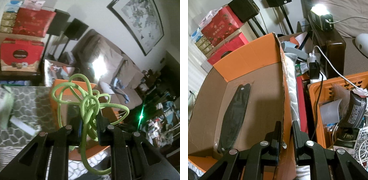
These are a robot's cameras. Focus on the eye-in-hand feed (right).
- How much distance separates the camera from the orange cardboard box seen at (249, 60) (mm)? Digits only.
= 296
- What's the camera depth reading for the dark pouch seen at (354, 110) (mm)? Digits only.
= 182
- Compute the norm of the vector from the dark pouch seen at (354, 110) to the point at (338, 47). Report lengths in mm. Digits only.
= 228
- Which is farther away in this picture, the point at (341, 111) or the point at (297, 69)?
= point at (297, 69)
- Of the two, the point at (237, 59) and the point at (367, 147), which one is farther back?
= point at (237, 59)
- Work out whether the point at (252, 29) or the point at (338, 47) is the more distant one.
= point at (252, 29)
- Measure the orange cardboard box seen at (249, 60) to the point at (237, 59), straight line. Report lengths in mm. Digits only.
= 38
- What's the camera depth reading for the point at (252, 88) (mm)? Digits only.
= 278
